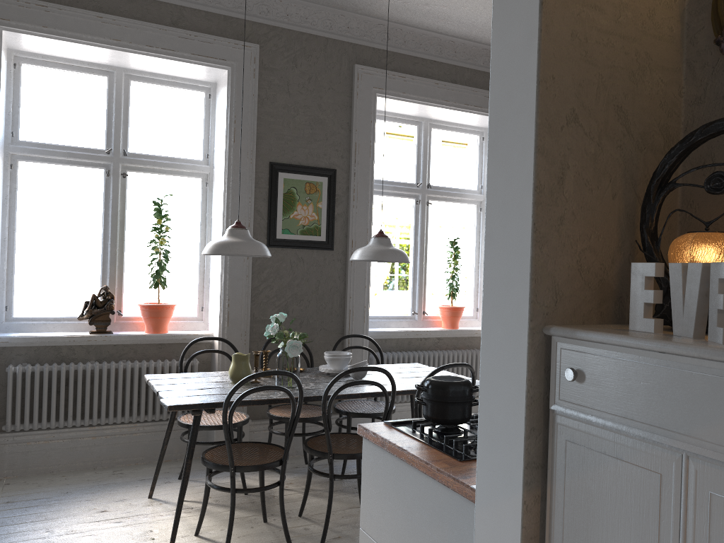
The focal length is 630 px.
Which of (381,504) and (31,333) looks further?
(31,333)

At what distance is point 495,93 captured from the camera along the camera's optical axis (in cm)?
148

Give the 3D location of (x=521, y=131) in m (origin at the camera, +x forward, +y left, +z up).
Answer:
(1.39, -0.29, 0.31)

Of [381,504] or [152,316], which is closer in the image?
[381,504]

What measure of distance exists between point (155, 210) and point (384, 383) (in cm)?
208

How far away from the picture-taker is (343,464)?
4178 millimetres

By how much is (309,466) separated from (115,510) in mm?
1151

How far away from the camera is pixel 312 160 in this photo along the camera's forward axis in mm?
4682

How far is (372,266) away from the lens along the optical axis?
9333 millimetres

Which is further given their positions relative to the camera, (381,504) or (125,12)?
(125,12)

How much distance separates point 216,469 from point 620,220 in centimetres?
230

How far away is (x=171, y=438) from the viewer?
443 centimetres

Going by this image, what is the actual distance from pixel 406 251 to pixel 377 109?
14.5 feet

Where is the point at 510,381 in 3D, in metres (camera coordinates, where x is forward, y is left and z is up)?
(1.40, -0.27, -0.25)

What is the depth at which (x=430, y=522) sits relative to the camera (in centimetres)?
178

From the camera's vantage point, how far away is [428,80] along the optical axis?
5094 millimetres

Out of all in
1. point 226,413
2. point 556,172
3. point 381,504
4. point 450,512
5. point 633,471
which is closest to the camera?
point 633,471

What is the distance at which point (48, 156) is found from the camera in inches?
166

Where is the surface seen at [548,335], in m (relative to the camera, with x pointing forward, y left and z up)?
(1.37, -0.35, -0.14)

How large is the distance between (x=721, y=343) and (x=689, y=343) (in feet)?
0.19

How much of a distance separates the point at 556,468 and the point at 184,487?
2304 millimetres

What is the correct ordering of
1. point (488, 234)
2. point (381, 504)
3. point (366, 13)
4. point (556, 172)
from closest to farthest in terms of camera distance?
point (556, 172), point (488, 234), point (381, 504), point (366, 13)

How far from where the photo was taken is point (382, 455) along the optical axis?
2.06 metres
